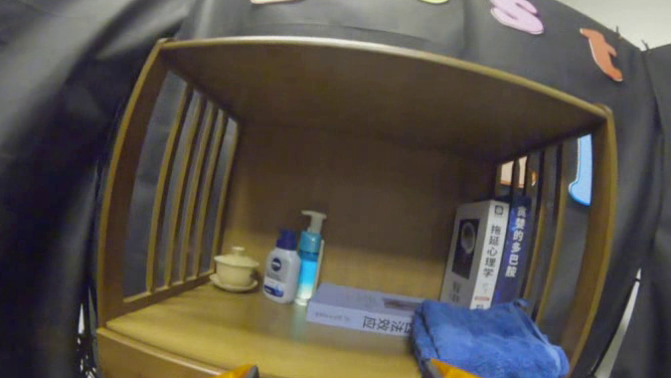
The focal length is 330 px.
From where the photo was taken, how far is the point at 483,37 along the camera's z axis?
0.80 meters

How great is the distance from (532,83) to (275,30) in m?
0.74

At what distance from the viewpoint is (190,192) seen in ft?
1.60

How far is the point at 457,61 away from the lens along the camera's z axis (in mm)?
308

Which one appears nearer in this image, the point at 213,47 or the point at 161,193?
the point at 213,47

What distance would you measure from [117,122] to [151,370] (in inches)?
27.80

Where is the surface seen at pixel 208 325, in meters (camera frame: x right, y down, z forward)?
(-0.164, 0.190, 0.353)

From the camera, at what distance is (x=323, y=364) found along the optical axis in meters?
0.30

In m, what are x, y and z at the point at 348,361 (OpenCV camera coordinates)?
(0.013, 0.217, 0.312)

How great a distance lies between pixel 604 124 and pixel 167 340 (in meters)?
0.58

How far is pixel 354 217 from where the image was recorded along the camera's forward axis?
62.5 cm

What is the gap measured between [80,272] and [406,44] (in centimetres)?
104.1

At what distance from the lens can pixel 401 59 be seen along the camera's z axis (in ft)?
1.05

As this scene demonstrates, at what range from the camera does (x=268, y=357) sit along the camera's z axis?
29.5 centimetres

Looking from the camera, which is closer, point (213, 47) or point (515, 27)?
point (213, 47)

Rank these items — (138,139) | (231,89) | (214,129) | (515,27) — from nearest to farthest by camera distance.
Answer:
(138,139)
(231,89)
(214,129)
(515,27)

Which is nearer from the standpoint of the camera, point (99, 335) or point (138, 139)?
point (99, 335)

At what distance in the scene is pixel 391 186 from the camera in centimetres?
63.3

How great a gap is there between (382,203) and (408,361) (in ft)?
1.19

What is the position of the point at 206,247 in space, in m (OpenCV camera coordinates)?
(-0.240, 0.115, 0.561)

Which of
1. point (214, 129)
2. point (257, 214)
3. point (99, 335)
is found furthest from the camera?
point (257, 214)

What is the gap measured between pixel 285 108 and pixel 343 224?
270mm

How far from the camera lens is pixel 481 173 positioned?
2.064ft
